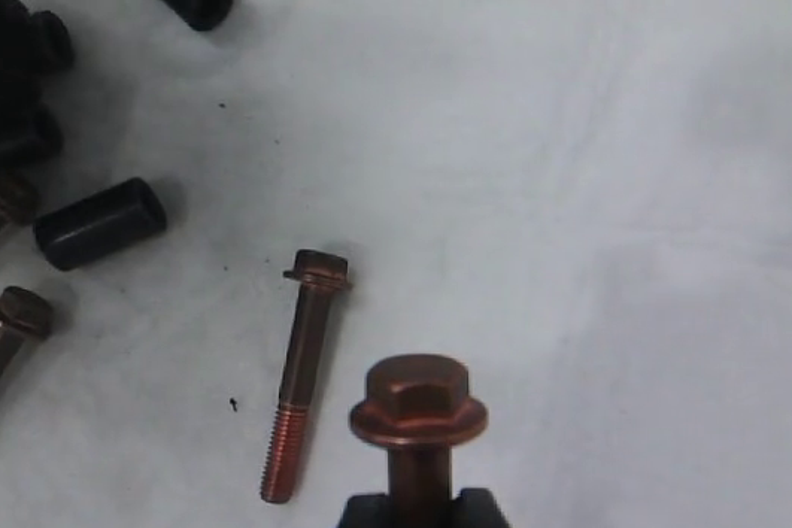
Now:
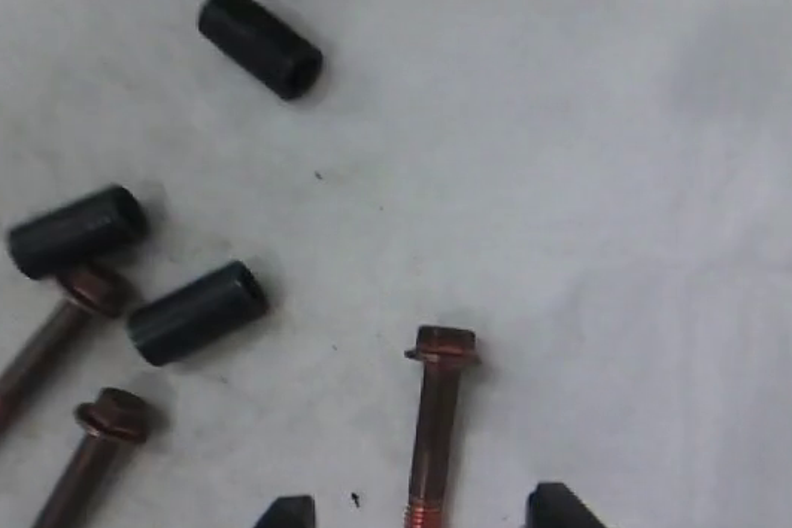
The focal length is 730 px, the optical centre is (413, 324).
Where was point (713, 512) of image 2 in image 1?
[546, 433]
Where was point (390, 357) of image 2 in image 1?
[274, 280]
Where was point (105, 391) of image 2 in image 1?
[9, 288]
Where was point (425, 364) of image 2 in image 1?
[301, 284]
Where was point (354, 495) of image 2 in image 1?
[232, 401]
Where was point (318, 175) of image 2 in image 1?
[221, 104]
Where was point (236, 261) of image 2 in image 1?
[136, 179]
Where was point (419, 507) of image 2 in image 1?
[287, 411]
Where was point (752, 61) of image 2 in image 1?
[618, 32]
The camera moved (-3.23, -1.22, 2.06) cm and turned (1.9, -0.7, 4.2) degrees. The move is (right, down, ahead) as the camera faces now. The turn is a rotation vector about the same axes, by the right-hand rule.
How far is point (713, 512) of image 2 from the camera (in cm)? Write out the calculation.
Same point in image 1: (546, 433)
Lens distortion: small
Without the rotation = (546, 433) rotated by (-1.9, 0.7, -4.2) degrees = (565, 448)
Disparity in x = 565 − 713 = -148 px
Pixels from centre = 565 − 413 = 152 px
Depth = (focal length × move right − pixels from centre × move ahead) / disparity = (730 × (-3.23) − 152 × 2.06) / (-148) = (-2357.9 − 313.12) / (-148) = -2671.02 / (-148) = 18.0 cm
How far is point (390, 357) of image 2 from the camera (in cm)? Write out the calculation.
Same point in image 1: (274, 280)
Lens distortion: small
Without the rotation = (274, 280) rotated by (-1.9, 0.7, -4.2) degrees = (281, 314)
Disparity in x = 281 − 390 = -109 px
Pixels from centre = 281 − 413 = -132 px
Depth = (focal length × move right − pixels from centre × move ahead) / disparity = (730 × (-3.23) − (-132) × 2.06) / (-109) = (-2357.9 − (-271.92)) / (-109) = -2085.98 / (-109) = 19.1 cm
